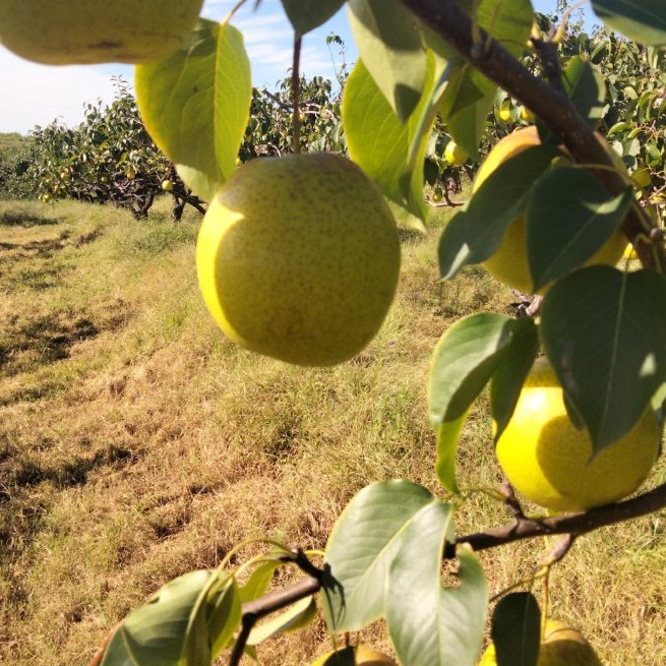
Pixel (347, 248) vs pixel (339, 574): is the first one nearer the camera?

yes

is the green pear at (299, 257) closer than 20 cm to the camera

no

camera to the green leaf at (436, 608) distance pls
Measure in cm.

about 38.3 cm

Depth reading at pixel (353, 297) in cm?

about 36.8 cm

